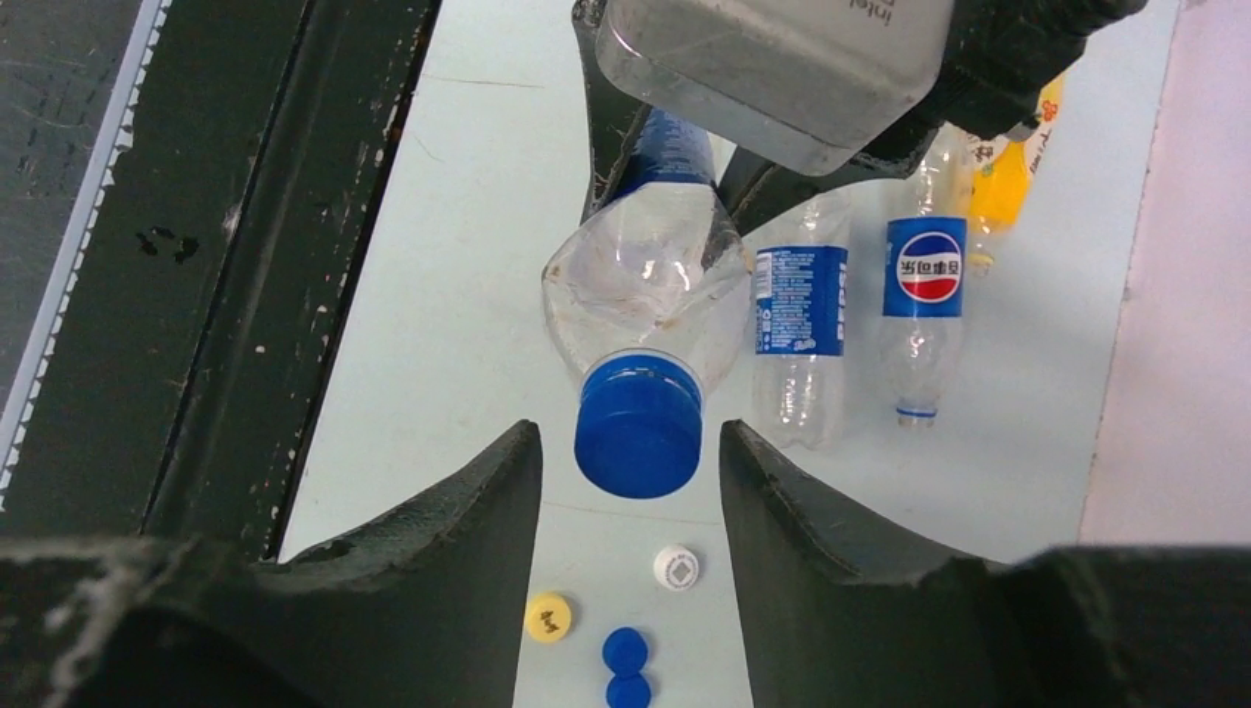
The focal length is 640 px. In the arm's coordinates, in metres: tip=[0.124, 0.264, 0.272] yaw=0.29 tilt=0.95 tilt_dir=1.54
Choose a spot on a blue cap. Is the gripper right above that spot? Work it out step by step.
Blue cap: pixel (638, 428)
Spot straight below the gripper: (627, 431)
Offset right in the image ≈ 0.000 m
Offset up in the image ≈ 0.001 m
Image right, in the arm's axes = (cos(yaw), sin(yaw)) = (cos(0.29), sin(0.29)) = (0.958, 0.286)
Image up, in the arm's axes = (-sin(yaw), cos(yaw)) = (-0.286, 0.958)
Move = offset right · image right + offset up · image up = 0.000 · (0.958, 0.286) + 0.001 · (-0.286, 0.958) = (0.000, 0.001) m
New position = tip + move = (0.124, 0.264) + (0.000, 0.001) = (0.124, 0.265) m
Distance to move = √(0.000² + 0.001²) = 0.001 m
Lined up (within 0.02 m)? 0.001 < 0.02, so yes
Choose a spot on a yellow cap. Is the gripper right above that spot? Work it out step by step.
Yellow cap: pixel (548, 614)
Spot straight below the gripper: (627, 431)
Offset right in the image ≈ 0.049 m, after correcting for the viewing angle (in raw pixels, the point is left of the landing spot)
Offset up in the image ≈ -0.148 m
Image right, in the arm's axes = (cos(yaw), sin(yaw)) = (cos(0.29), sin(0.29)) = (0.958, 0.286)
Image up, in the arm's axes = (-sin(yaw), cos(yaw)) = (-0.286, 0.958)
Move = offset right · image right + offset up · image up = 0.049 · (0.958, 0.286) + (-0.148) · (-0.286, 0.958) = (0.089, -0.128) m
New position = tip + move = (0.124, 0.264) + (0.089, -0.128) = (0.213, 0.136) m
Distance to move = √(0.089² + (-0.128)²) = 0.156 m
Lined up (within 0.02 m)? 0.156 ≥ 0.02, so no
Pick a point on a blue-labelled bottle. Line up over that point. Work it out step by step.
Blue-labelled bottle: pixel (801, 316)
Spot straight below the gripper: (627, 431)
Offset right in the image ≈ 0.217 m
Offset up in the image ≈ 0.043 m
Image right, in the arm's axes = (cos(yaw), sin(yaw)) = (cos(0.29), sin(0.29)) = (0.958, 0.286)
Image up, in the arm's axes = (-sin(yaw), cos(yaw)) = (-0.286, 0.958)
Move = offset right · image right + offset up · image up = 0.217 · (0.958, 0.286) + 0.043 · (-0.286, 0.958) = (0.196, 0.103) m
New position = tip + move = (0.124, 0.264) + (0.196, 0.103) = (0.320, 0.367) m
Distance to move = √(0.196² + 0.103²) = 0.221 m
Lined up before the move (within 0.02 m)? 0.221 ≥ 0.02, so no
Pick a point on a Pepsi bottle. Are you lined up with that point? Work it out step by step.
Pepsi bottle: pixel (928, 295)
Spot straight below the gripper: (627, 431)
Offset right in the image ≈ 0.339 m
Offset up in the image ≈ 0.059 m
Image right, in the arm's axes = (cos(yaw), sin(yaw)) = (cos(0.29), sin(0.29)) = (0.958, 0.286)
Image up, in the arm's axes = (-sin(yaw), cos(yaw)) = (-0.286, 0.958)
Move = offset right · image right + offset up · image up = 0.339 · (0.958, 0.286) + 0.059 · (-0.286, 0.958) = (0.308, 0.153) m
New position = tip + move = (0.124, 0.264) + (0.308, 0.153) = (0.432, 0.417) m
Distance to move = √(0.308² + 0.153²) = 0.344 m
Lined up (within 0.02 m)? 0.344 ≥ 0.02, so no
